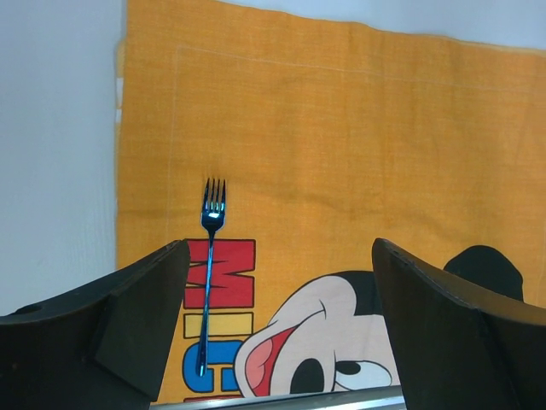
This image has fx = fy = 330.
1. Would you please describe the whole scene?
A metallic blue fork lies on an orange cloth printed with a cartoon mouse face and large colorful letters. The cloth is spread over a pale surface, and two black gripper fingers reach in from the lower left and lower right.
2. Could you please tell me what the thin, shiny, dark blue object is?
It is a fork with a slender handle.
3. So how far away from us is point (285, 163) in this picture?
Around 353 millimetres.
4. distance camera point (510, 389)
Close to 63 millimetres.
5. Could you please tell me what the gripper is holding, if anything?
It isn't holding anything.
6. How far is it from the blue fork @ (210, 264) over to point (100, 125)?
My estimate is 172 millimetres.
